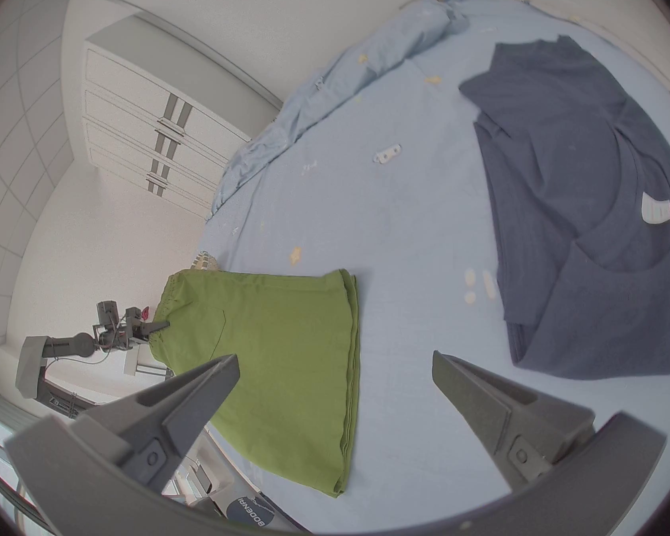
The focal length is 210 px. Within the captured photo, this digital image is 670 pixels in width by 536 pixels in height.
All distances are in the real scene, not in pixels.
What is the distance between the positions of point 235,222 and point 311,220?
0.496 m

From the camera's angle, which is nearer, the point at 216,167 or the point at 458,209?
the point at 458,209

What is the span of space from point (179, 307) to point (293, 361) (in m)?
0.361

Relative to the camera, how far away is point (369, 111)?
15.22 inches

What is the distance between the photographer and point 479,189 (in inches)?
7.40

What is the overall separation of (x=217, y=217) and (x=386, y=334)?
3.797 ft

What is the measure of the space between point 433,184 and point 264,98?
5.947ft

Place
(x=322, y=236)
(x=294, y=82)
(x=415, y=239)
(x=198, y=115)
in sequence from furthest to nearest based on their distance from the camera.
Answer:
(x=294, y=82) → (x=198, y=115) → (x=322, y=236) → (x=415, y=239)

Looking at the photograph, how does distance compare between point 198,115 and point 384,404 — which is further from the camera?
point 198,115

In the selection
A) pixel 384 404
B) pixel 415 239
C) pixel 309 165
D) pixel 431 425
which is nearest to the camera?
pixel 431 425

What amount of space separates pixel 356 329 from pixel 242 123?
5.109 ft

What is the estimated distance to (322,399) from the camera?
22.5 cm

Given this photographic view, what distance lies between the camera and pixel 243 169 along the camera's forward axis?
0.859m

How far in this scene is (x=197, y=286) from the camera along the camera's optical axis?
45.1 cm

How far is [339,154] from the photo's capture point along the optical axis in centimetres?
39.7

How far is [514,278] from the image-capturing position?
0.138 m

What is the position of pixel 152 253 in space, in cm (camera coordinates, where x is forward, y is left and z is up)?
(221.7, 246.8, 17.0)

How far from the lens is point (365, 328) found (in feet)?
0.759

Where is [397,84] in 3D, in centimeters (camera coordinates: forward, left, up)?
(35.4, -14.4, 41.1)

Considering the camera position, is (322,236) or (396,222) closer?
(396,222)

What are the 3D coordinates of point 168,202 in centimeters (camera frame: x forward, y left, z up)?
(197.2, 200.7, 76.6)

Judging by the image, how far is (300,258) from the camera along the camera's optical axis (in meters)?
0.362

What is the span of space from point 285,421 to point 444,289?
25.8 cm
